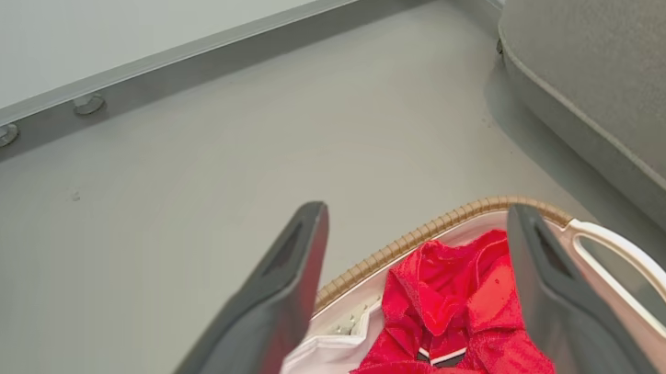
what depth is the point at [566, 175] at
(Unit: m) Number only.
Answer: 0.502
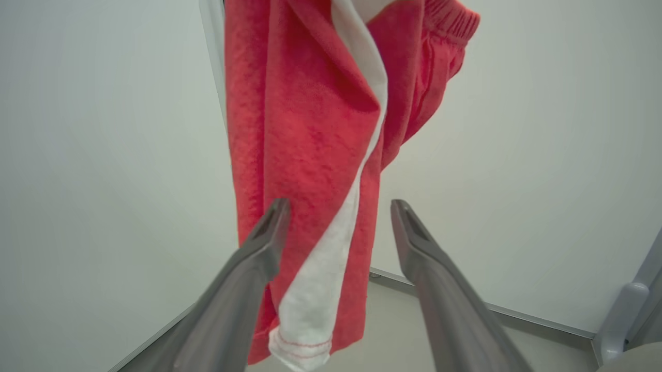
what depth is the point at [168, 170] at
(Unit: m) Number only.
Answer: 0.585
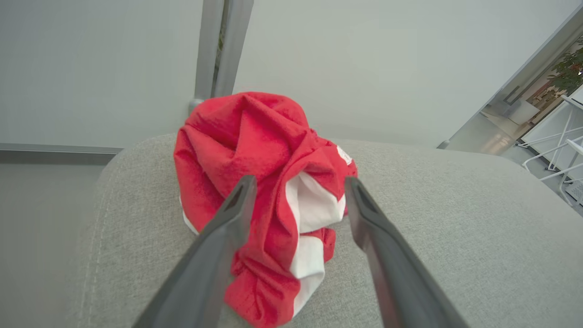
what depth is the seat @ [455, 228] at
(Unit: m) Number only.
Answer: 0.274
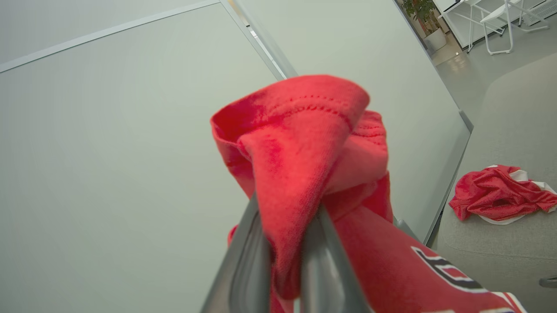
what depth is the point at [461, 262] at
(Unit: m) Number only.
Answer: 0.437
